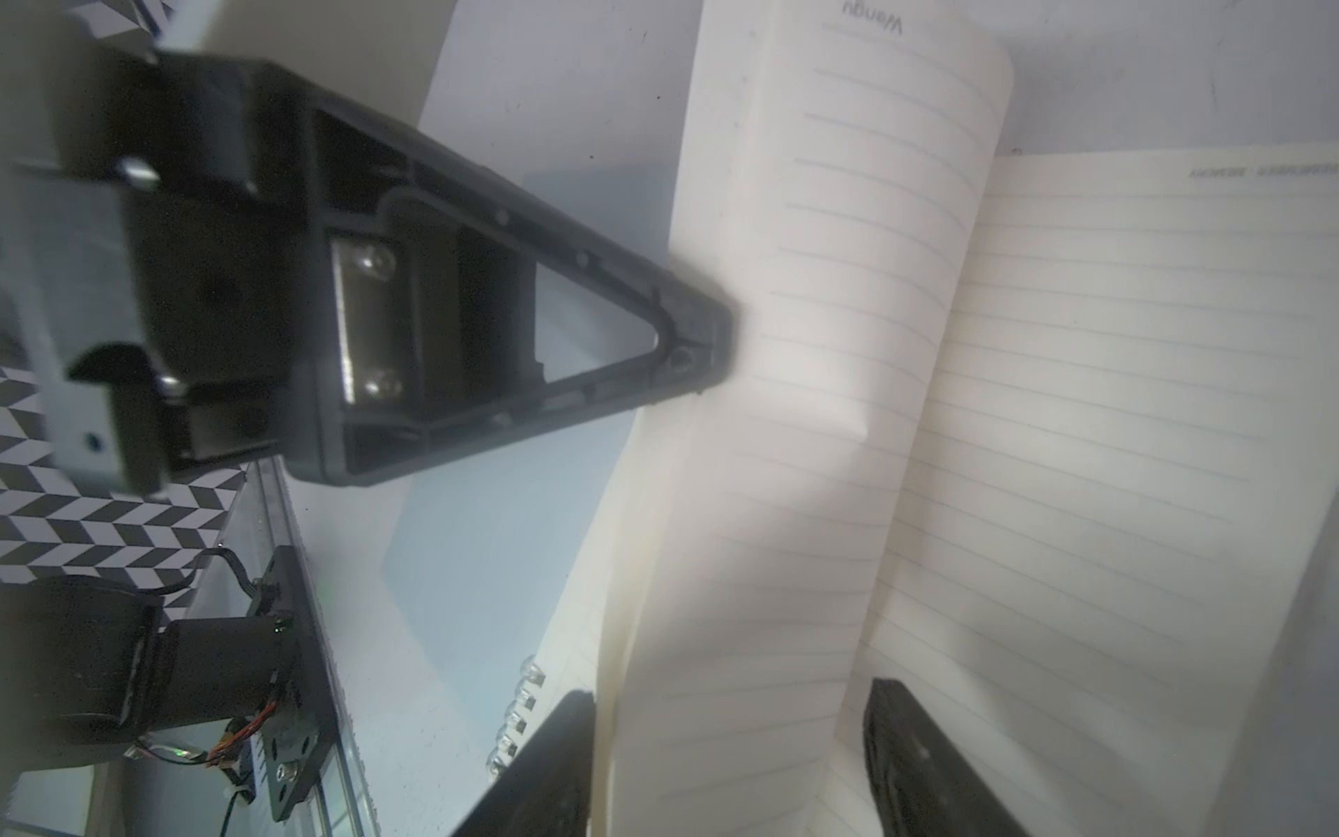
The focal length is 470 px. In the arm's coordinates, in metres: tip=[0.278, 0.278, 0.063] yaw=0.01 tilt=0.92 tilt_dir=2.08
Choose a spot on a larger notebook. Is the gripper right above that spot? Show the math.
Larger notebook: at (992, 489)
Going straight down, the gripper lands at: (790, 665)
Gap right in the image ≈ 0.056 m
Gap up in the image ≈ 0.041 m
Image right, in the arm's axes = (cos(yaw), sin(yaw)) = (cos(0.01), sin(0.01)) = (1.000, 0.010)
Image up, in the arm's axes = (-sin(yaw), cos(yaw)) = (-0.010, 1.000)
Move = gap right × image right + gap up × image up = 0.056 × (1.000, 0.010) + 0.041 × (-0.010, 1.000) = (0.056, 0.042) m
Target = tip + move = (0.278, 0.278) + (0.056, 0.042) = (0.334, 0.320) m
Length of the move = √(0.056² + 0.042²) = 0.070 m
Lined up (within 0.02 m)? 0.070 ≥ 0.02, so no
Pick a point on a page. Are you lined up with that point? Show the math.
Page: at (1123, 469)
Going straight down, the gripper lands at: (790, 665)
Gap right in the image ≈ 0.080 m
Gap up in the image ≈ 0.043 m
Image right, in the arm's axes = (cos(yaw), sin(yaw)) = (cos(0.01), sin(0.01)) = (1.000, 0.010)
Image up, in the arm's axes = (-sin(yaw), cos(yaw)) = (-0.010, 1.000)
Move = gap right × image right + gap up × image up = 0.080 × (1.000, 0.010) + 0.043 × (-0.010, 1.000) = (0.080, 0.044) m
Target = tip + move = (0.278, 0.278) + (0.080, 0.044) = (0.358, 0.322) m
Length of the move = √(0.080² + 0.044²) = 0.091 m
Lined up (within 0.02 m)? 0.091 ≥ 0.02, so no
